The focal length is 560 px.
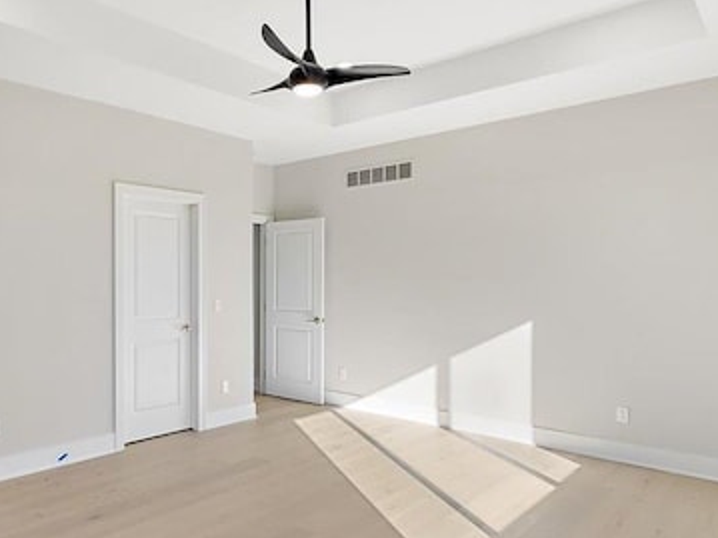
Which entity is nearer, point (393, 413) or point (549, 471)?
point (549, 471)

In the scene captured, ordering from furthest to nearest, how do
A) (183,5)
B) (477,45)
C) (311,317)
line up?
(311,317) → (477,45) → (183,5)

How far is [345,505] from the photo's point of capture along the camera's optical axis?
3.57 m

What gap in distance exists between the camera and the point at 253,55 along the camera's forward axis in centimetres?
422

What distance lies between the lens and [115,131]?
4.35 m

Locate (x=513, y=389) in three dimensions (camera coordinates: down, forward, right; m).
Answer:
(1.06, 5.31, 1.29)

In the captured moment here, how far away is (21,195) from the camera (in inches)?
145

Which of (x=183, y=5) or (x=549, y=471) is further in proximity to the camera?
(x=549, y=471)

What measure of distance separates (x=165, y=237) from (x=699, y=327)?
4.23 metres

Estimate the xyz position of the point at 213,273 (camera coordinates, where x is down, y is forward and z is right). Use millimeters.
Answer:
(40, 5268, -1421)

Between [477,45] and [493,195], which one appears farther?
[493,195]

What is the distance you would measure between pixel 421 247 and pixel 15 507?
417cm

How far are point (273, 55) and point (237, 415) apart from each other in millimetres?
3333

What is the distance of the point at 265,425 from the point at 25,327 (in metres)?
2.52

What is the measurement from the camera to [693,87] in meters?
4.66

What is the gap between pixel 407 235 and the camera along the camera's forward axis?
592 cm

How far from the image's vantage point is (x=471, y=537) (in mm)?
3268

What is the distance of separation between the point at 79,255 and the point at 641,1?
13.7 ft

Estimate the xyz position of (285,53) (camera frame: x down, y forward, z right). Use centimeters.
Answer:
(-114, 299, -41)

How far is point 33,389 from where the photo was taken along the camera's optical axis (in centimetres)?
372

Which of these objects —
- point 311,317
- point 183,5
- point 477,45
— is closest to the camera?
point 183,5

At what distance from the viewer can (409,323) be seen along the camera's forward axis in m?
5.89

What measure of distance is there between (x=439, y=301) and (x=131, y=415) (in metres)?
3.07
